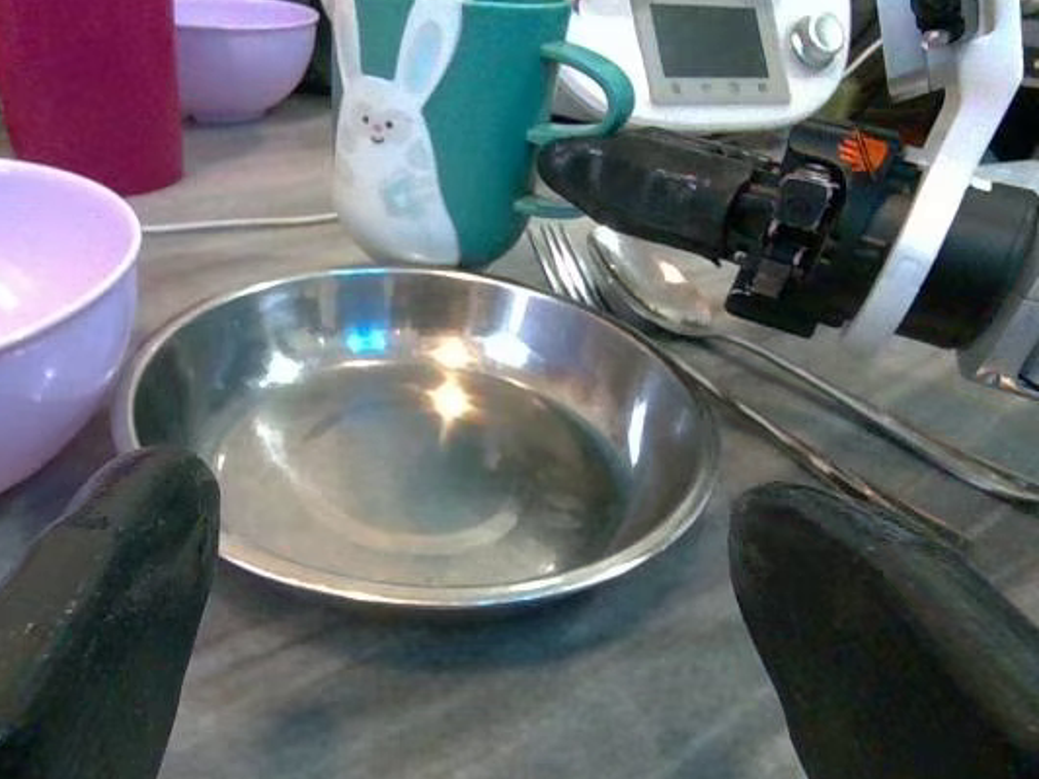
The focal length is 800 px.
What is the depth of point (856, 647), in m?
0.075
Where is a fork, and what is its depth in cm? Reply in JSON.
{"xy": [568, 275], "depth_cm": 34.2}
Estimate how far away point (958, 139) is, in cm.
20.0
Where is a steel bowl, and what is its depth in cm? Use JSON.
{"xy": [435, 441], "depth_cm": 24.0}
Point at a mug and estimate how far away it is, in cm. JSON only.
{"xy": [447, 71], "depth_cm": 24.4}
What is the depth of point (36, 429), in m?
0.172
